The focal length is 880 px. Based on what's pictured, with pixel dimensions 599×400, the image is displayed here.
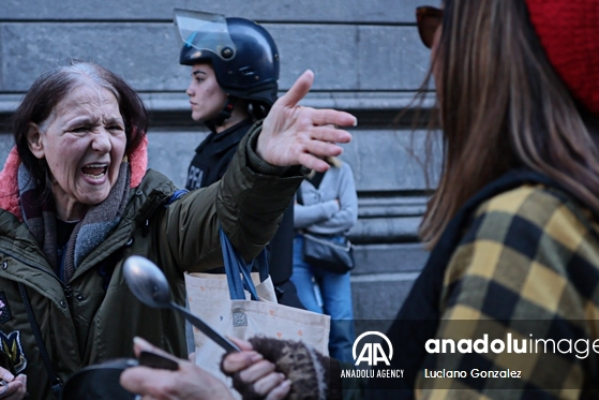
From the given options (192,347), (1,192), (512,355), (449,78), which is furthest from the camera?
(192,347)

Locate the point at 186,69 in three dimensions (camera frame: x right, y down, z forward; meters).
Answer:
(-0.81, -0.93, 6.30)

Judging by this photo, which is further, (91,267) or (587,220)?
(91,267)

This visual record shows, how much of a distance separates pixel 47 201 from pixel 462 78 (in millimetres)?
1653

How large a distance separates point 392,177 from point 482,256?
5602mm

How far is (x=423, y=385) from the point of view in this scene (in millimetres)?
1184

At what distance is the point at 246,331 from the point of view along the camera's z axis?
2.12 metres

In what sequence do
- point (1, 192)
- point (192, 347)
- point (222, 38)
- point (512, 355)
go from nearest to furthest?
point (512, 355)
point (1, 192)
point (222, 38)
point (192, 347)

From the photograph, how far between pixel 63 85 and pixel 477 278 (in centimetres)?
184

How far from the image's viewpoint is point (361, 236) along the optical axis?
6.50 metres

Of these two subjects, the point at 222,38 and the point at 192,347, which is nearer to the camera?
the point at 222,38

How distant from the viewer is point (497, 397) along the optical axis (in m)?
1.11

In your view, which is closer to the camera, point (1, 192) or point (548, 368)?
point (548, 368)

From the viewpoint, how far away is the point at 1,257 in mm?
2430

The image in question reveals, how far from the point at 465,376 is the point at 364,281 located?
534 cm

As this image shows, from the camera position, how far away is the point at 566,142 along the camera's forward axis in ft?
4.11

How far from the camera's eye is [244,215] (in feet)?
7.55

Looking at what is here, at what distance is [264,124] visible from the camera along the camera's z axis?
7.43ft

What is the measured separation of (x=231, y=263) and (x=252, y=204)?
6.5 inches

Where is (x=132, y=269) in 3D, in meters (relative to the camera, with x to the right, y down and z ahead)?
(-0.31, 0.13, 1.62)

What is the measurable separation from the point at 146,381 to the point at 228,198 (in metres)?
1.09

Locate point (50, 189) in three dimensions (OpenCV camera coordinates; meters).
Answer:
(-0.76, -0.03, 2.66)

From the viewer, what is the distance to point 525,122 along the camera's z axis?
1252 mm
